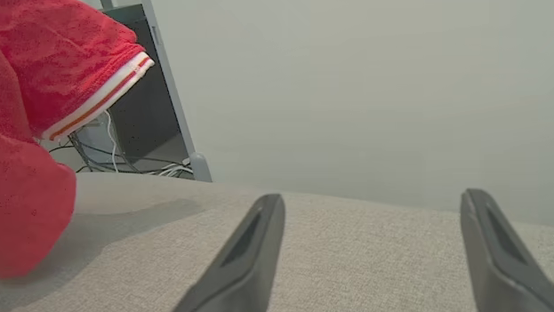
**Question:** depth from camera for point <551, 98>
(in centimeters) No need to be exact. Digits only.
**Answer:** 50

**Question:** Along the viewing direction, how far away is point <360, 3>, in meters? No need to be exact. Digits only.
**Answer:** 0.60

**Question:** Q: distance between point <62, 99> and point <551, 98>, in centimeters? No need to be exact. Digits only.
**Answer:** 54

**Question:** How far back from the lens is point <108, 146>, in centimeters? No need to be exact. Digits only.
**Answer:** 131

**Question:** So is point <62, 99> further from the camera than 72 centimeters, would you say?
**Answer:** No.

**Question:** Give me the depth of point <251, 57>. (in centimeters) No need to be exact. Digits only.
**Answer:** 75

